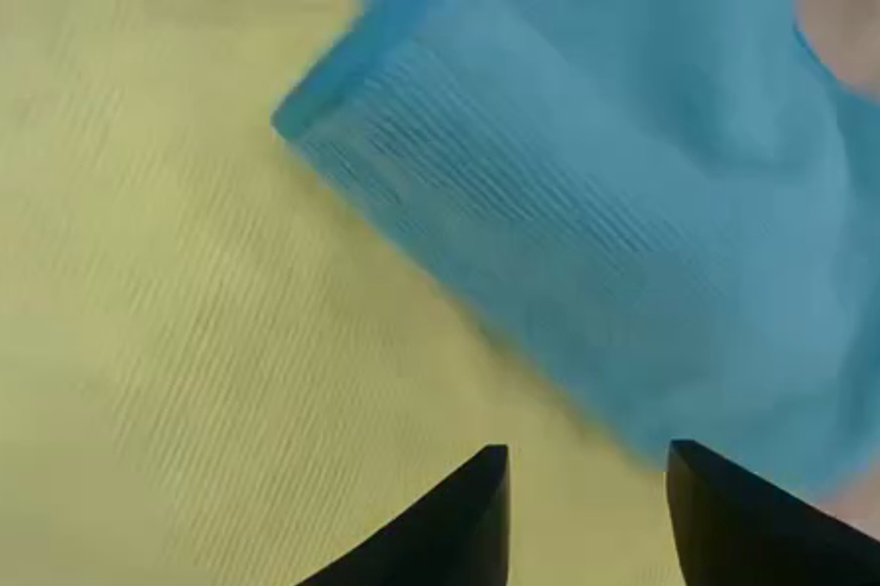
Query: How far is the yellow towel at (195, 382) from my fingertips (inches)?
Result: Roughly 4.0 inches.
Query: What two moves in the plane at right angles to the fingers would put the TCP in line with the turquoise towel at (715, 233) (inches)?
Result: Jog 1.5 inches to the right and 1.2 inches up.
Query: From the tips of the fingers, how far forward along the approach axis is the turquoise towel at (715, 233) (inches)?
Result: About 2.7 inches.
